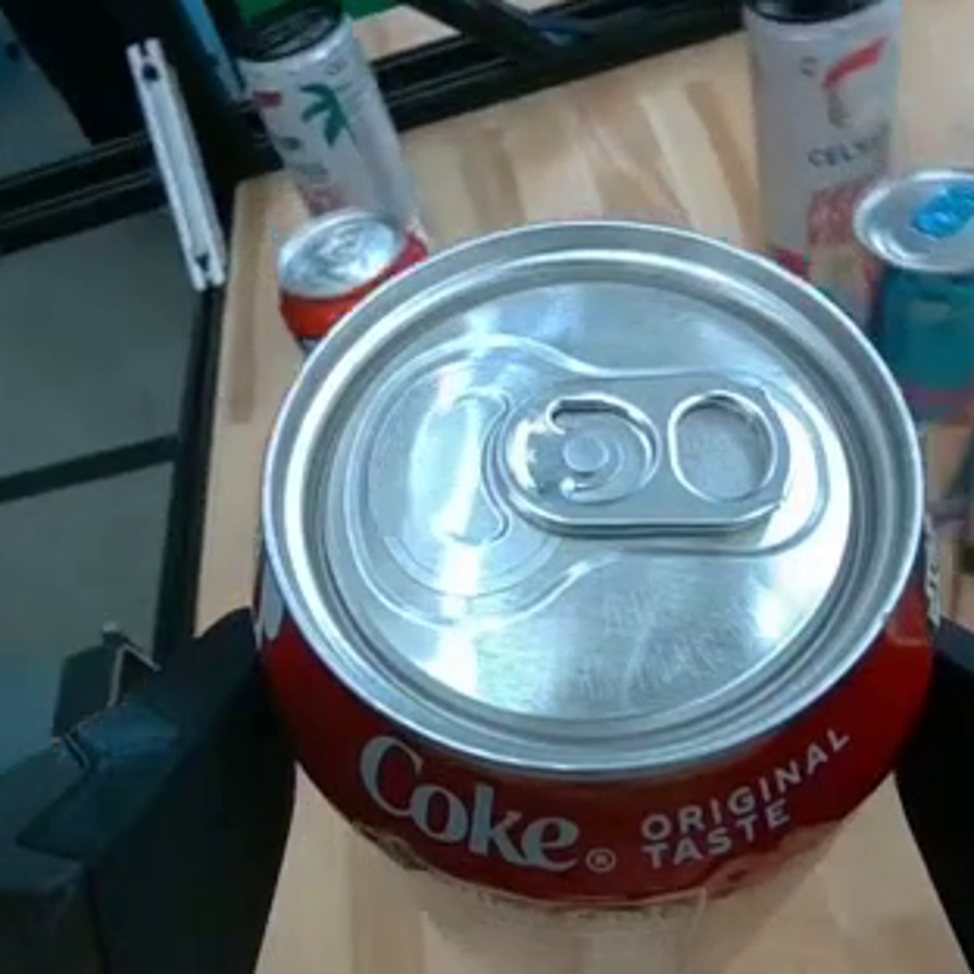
The Coke can at pixel 600,607 stays where it is. Does the white can at pixel 822,14 need to be moved left or right to reach it?
Answer:
left
If someone dragged the Coke can at pixel 600,607 to the white can at pixel 822,14, would that drag bring the object closer to the camera or farther from it?
Answer:
farther
In the robot's view, is the Coke can at pixel 600,607 wider than 1 in?
Answer:
yes
Compared with the Coke can at pixel 600,607, is the white can at pixel 822,14 down or up in the picture?
Answer:
up
